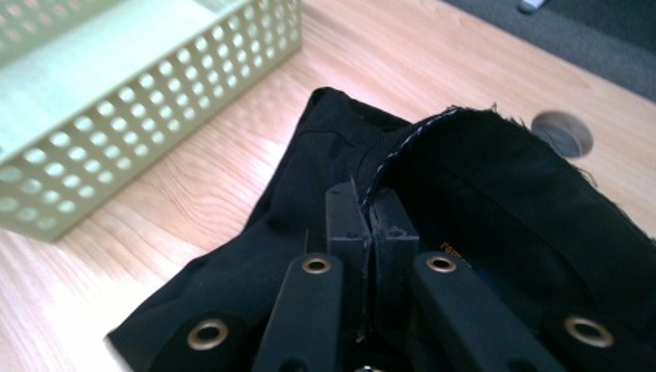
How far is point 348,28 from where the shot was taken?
13.35 inches

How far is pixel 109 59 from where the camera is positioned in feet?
1.035

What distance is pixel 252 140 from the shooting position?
0.903ft

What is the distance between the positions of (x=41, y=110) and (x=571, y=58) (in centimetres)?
159.4

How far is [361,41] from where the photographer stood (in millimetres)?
330

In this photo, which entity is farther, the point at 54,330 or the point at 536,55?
the point at 536,55

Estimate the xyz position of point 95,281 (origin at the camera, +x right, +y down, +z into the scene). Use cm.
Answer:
(-15.4, 6.3, 22.2)

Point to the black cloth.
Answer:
(464, 179)

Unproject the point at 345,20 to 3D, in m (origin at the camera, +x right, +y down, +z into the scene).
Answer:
(0.020, -0.171, 0.345)

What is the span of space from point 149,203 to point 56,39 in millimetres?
220

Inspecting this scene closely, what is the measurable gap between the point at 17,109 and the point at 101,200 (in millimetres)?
136

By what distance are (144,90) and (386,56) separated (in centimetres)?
21.3

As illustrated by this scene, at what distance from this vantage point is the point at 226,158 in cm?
26.7

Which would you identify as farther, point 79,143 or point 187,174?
point 187,174

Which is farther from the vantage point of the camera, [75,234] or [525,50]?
[525,50]

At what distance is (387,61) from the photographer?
31.8 centimetres

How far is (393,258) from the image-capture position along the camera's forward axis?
0.076 m

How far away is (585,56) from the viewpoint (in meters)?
1.273
